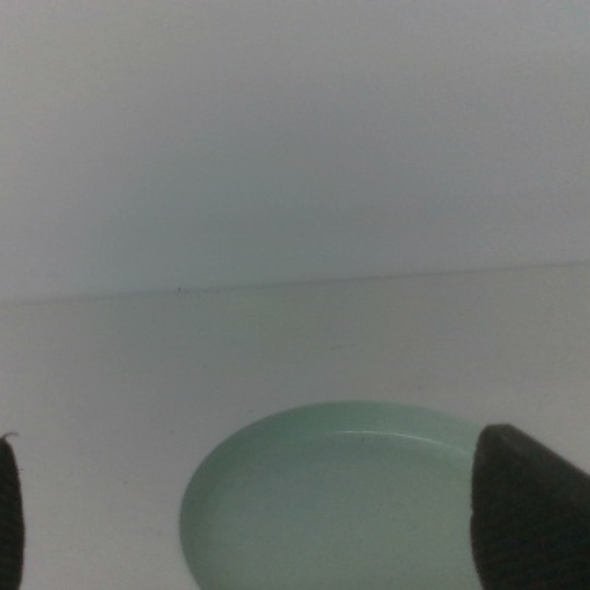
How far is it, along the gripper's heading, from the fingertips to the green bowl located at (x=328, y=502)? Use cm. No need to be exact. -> 23 centimetres.
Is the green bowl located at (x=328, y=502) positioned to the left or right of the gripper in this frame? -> Right.
